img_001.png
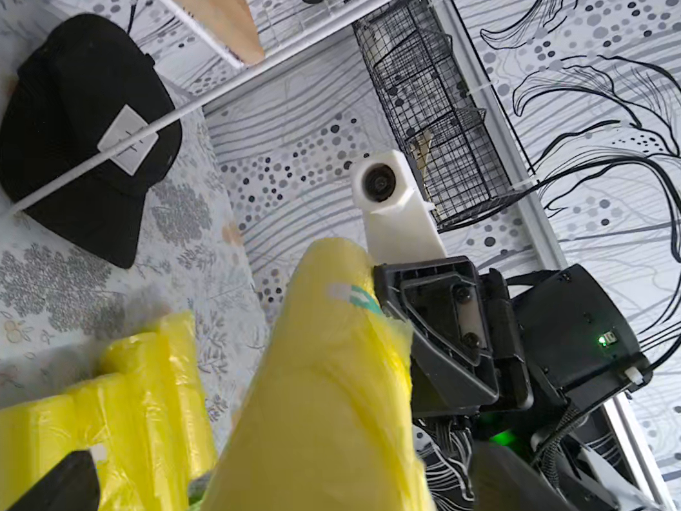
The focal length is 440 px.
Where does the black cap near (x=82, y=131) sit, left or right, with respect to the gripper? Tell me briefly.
That's left.
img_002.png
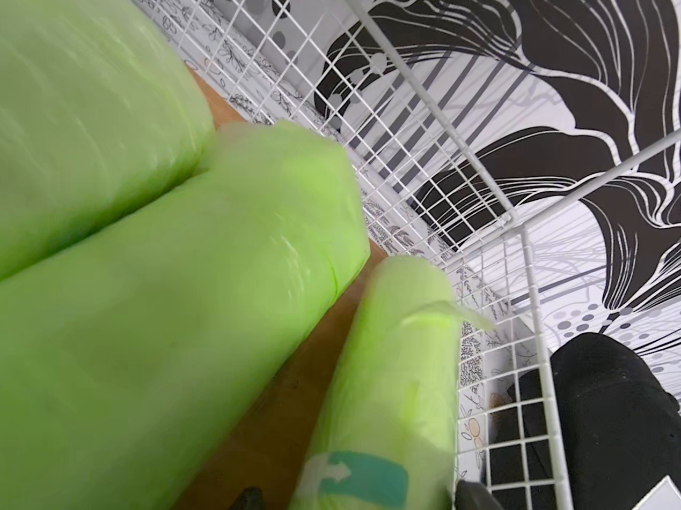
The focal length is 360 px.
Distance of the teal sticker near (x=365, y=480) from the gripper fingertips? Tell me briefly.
I'd put it at 1.8 cm.
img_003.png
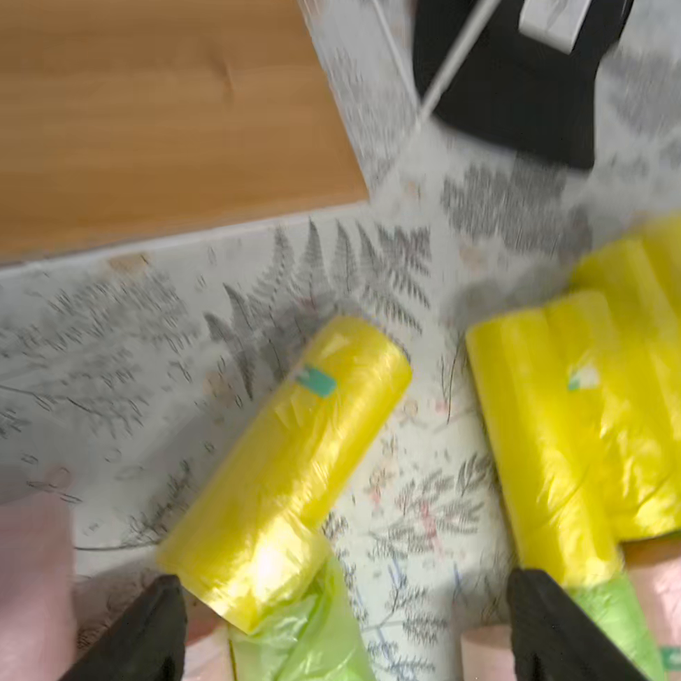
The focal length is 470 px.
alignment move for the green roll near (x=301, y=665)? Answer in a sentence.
1.5 cm to the left and 9.5 cm down should do it.
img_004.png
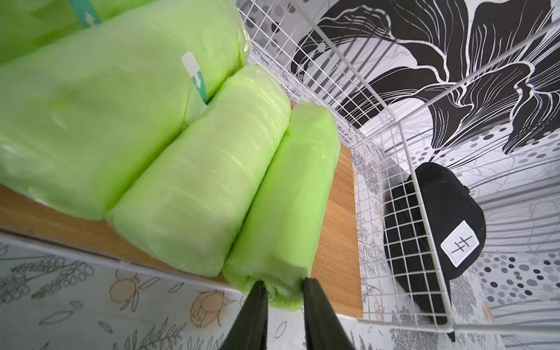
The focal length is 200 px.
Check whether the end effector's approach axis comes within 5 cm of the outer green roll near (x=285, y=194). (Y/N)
Y
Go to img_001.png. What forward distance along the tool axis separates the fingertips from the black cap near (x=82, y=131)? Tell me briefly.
It's 32.2 cm.
